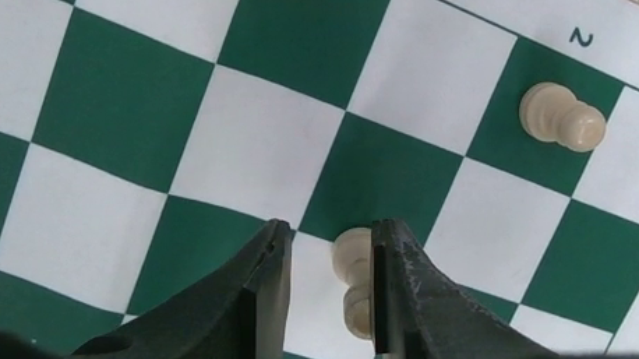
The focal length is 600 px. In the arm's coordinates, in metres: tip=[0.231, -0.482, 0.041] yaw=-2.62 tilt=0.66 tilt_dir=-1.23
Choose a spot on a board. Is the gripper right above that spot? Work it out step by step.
Board: pixel (190, 42)
Spot straight below the gripper: (332, 206)
Offset right in the image ≈ -0.036 m
Offset up in the image ≈ 0.046 m
Image right, in the arm's axes = (cos(yaw), sin(yaw)) = (cos(-2.62), sin(-2.62)) = (-0.867, -0.498)
Image up, in the arm's axes = (-sin(yaw), cos(yaw)) = (0.498, -0.867)
Move = offset right × image right + offset up × image up = -0.036 × (-0.867, -0.498) + 0.046 × (0.498, -0.867) = (0.054, -0.022) m
New position = tip + move = (0.231, -0.482) + (0.054, -0.022) = (0.285, -0.504) m
Length of the move = √(0.054² + (-0.022)²) = 0.058 m
Lined up (within 0.02 m)? 0.058 ≥ 0.02, so no
